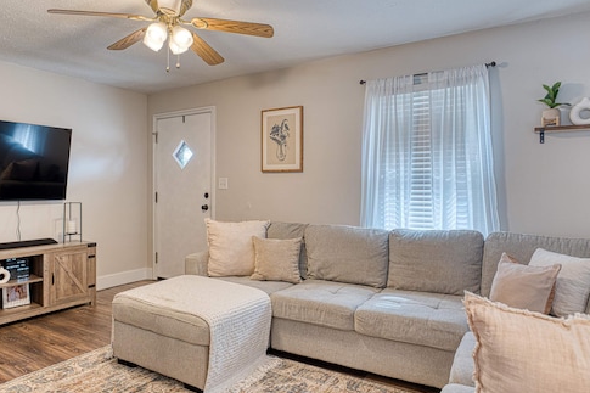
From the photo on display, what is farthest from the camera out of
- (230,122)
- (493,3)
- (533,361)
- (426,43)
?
(230,122)

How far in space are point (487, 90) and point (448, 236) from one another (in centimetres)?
114

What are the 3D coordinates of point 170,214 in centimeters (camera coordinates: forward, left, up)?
(470, 156, -23)

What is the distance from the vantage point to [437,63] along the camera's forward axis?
306cm

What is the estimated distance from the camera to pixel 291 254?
3104 mm

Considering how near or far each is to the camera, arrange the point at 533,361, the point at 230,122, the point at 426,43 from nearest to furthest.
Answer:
the point at 533,361, the point at 426,43, the point at 230,122

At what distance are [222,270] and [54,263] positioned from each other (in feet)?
5.56

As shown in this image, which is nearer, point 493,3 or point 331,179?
point 493,3

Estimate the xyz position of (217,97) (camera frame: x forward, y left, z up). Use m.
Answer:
(4.25, 0.89, 1.12)

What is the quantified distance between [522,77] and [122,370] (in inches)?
137

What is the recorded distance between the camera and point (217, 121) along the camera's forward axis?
4260 millimetres

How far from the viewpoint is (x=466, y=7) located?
2510 millimetres

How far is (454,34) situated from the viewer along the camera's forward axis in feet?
9.75

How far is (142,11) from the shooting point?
253 centimetres

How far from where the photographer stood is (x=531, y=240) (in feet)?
8.30

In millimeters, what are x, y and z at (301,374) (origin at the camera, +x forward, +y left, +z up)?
(2490, -38, -1162)

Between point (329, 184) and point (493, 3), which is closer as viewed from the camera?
point (493, 3)

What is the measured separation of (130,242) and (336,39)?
3463 mm

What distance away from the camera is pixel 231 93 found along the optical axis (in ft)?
13.6

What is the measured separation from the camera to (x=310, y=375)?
2.48m

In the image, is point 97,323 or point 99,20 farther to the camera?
point 97,323

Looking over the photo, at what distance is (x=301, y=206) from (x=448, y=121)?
1.54m

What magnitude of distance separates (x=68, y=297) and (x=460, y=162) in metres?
3.76
